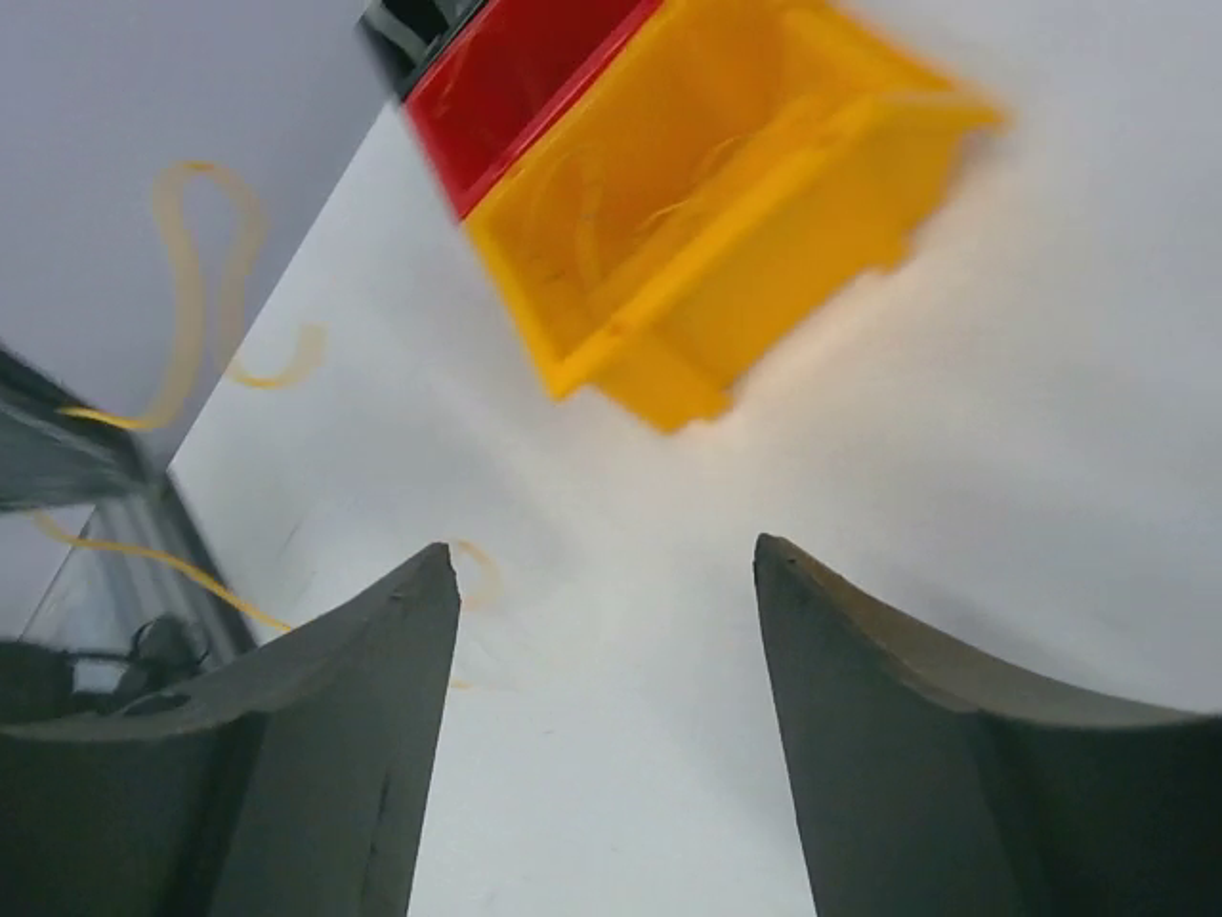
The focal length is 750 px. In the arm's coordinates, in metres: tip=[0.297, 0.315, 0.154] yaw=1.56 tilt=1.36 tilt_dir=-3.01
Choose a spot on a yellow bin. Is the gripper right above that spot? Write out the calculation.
Yellow bin: at (757, 153)
Going straight down, the gripper lands at: (842, 659)
Offset right in the image ~ -0.005 m
Offset up in the image ~ 0.231 m
Image right, in the arm's axes = (cos(yaw), sin(yaw)) = (cos(1.56), sin(1.56)) = (0.011, 1.000)
Image up, in the arm's axes = (-sin(yaw), cos(yaw)) = (-1.000, 0.011)
Move = offset right * image right + offset up * image up = -0.005 * (0.011, 1.000) + 0.231 * (-1.000, 0.011) = (-0.231, -0.002) m
New position = tip + move = (0.297, 0.315) + (-0.231, -0.002) = (0.066, 0.313) m
Distance to move = sqrt((-0.231)**2 + (-0.002)**2) = 0.231 m
Lined up (within 0.02 m)? 0.231 >= 0.02, so no
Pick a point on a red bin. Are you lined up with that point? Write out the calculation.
Red bin: at (524, 62)
Going straight down, the gripper lands at: (842, 659)
Offset right in the image ~ -0.109 m
Offset up in the image ~ 0.319 m
Image right, in the arm's axes = (cos(yaw), sin(yaw)) = (cos(1.56), sin(1.56)) = (0.011, 1.000)
Image up, in the arm's axes = (-sin(yaw), cos(yaw)) = (-1.000, 0.011)
Move = offset right * image right + offset up * image up = -0.109 * (0.011, 1.000) + 0.319 * (-1.000, 0.011) = (-0.320, -0.105) m
New position = tip + move = (0.297, 0.315) + (-0.320, -0.105) = (-0.023, 0.210) m
Distance to move = sqrt((-0.320)**2 + (-0.105)**2) = 0.337 m
Lined up (within 0.02 m)? 0.337 >= 0.02, so no
